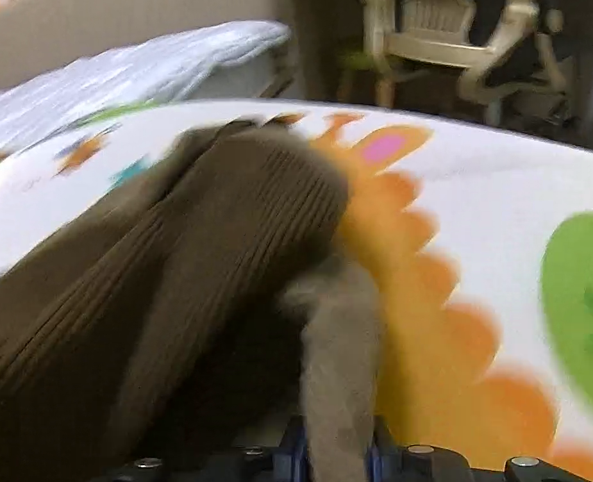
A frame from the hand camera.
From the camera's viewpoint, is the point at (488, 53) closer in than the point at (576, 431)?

Nope

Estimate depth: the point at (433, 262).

Approximately 0.223 metres.

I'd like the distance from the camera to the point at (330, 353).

Depth: 0.123 metres.

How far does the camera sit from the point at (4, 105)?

It's roughly 1.161 metres from the lens.

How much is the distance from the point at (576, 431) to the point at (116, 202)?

My estimate is 0.205 metres.

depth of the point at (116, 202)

Estimated at 0.201 metres.

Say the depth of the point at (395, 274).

It's 0.222 metres away.

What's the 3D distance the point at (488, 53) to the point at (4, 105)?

Looks like 1.252 metres.

